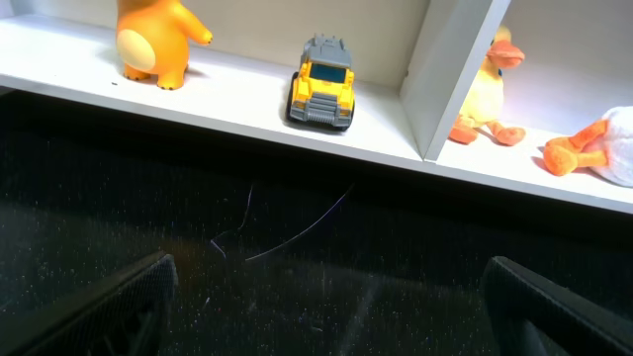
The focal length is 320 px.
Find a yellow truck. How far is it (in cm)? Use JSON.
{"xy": [321, 100], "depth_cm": 28.5}
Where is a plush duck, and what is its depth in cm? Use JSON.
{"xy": [480, 110], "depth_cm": 35.3}
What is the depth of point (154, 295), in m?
0.09
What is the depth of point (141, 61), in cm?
30.1
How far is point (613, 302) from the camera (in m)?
0.33
